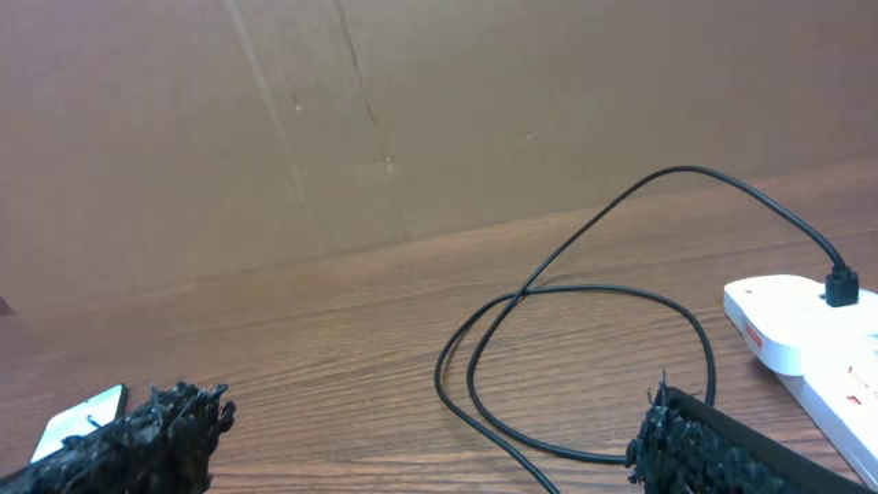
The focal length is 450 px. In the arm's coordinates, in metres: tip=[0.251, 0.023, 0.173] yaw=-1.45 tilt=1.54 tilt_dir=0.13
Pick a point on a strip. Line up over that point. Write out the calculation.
Strip: at (795, 323)
Going straight down, the gripper lands: below the picture
Offset right in the picture ≈ 0.188 m
Offset up in the picture ≈ 0.153 m
Picture right, in the arm's axes = (cos(yaw), sin(yaw)) = (cos(-1.45), sin(-1.45)) = (0.121, -0.993)
Picture up, in the arm's axes = (-sin(yaw), cos(yaw)) = (0.993, 0.121)
Move = offset right × picture right + offset up × picture up = 0.188 × (0.121, -0.993) + 0.153 × (0.993, 0.121) = (0.175, -0.168) m
Target = tip + move = (0.251, 0.023) + (0.175, -0.168) = (0.426, -0.145) m
Length of the move = √(0.175² + (-0.168)²) = 0.243 m
Lined up already (within 0.02 m)? 0.243 ≥ 0.02, so no
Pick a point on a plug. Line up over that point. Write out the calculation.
Plug: at (841, 287)
Going straight down, the gripper lands: below the picture
Offset right in the picture ≈ 0.211 m
Offset up in the picture ≈ 0.153 m
Picture right, in the arm's axes = (cos(yaw), sin(yaw)) = (cos(-1.45), sin(-1.45)) = (0.121, -0.993)
Picture up, in the arm's axes = (-sin(yaw), cos(yaw)) = (0.993, 0.121)
Move = offset right × picture right + offset up × picture up = 0.211 × (0.121, -0.993) + 0.153 × (0.993, 0.121) = (0.177, -0.191) m
Target = tip + move = (0.251, 0.023) + (0.177, -0.191) = (0.428, -0.168) m
Length of the move = √(0.177² + (-0.191)²) = 0.260 m
Lined up already (within 0.02 m)? 0.260 ≥ 0.02, so no
